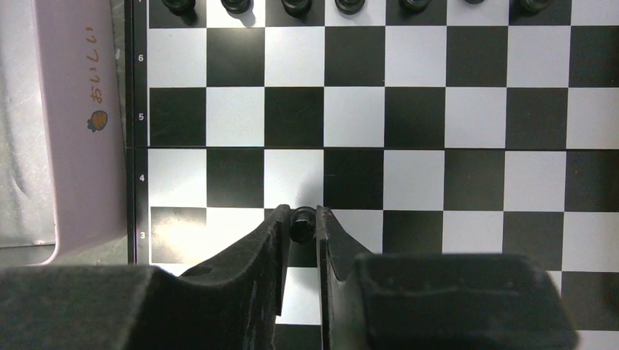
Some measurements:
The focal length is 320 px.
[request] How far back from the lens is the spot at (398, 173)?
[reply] 16.7 cm
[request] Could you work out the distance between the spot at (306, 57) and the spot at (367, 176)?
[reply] 7.0 cm
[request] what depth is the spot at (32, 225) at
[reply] 19.0 cm
